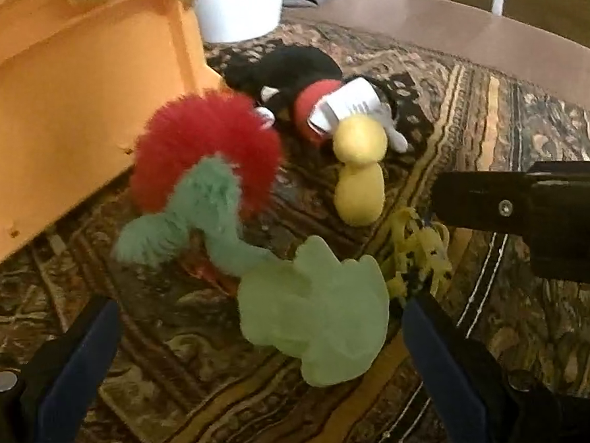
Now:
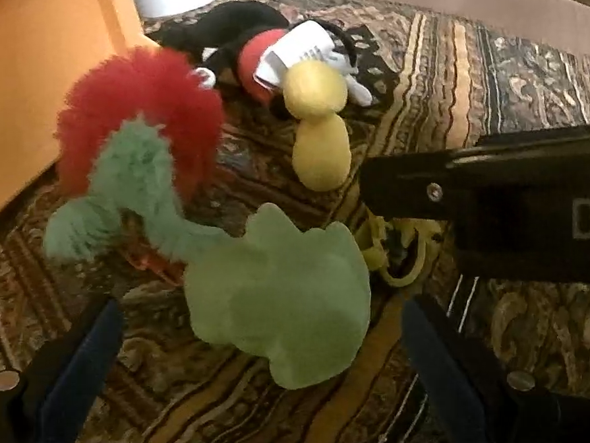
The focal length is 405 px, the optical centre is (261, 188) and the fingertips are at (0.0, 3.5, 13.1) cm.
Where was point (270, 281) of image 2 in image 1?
[310, 298]
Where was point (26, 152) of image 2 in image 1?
[94, 164]
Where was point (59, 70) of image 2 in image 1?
[132, 94]
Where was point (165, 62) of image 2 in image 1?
[236, 107]
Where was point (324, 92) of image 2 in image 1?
[368, 145]
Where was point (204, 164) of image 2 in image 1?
[259, 194]
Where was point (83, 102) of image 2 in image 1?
[162, 132]
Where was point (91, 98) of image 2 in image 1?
[170, 130]
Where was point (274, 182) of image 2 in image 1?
[316, 214]
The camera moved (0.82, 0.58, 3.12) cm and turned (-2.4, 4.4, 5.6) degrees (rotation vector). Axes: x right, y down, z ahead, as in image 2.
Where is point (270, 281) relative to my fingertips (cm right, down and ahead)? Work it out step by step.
Match in image 1: (310, 298)
Lens distortion: too large to triangulate
Depth ≈ 11.2 cm
Right of the camera = (x - centre x) · depth / focal length = (270 - 261) · 11.2 / 405 = 0.2 cm
Down from the camera = (y - centre y) · depth / focal length = (281 - 188) · 11.2 / 405 = 2.6 cm
Offset = (right, down, depth) - fingertips = (0.2, 2.6, 11.2) - (0.0, 3.5, 13.1) = (0.2, -0.9, -1.9) cm
Would closing now pinch that exact spot? maybe
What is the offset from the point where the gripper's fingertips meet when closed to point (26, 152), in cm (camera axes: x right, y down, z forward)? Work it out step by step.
Match in image 1: (94, 164)
Lens distortion: too large to triangulate
Depth ≈ 20.7 cm
Right of the camera ≈ -13.7 cm
Down from the camera ≈ -2.1 cm
Offset = (right, down, depth) - fingertips = (-13.7, -2.1, 20.7) - (0.0, 3.5, 13.1) = (-13.7, -5.6, 7.6) cm
Would closing now pinch that exact spot? no
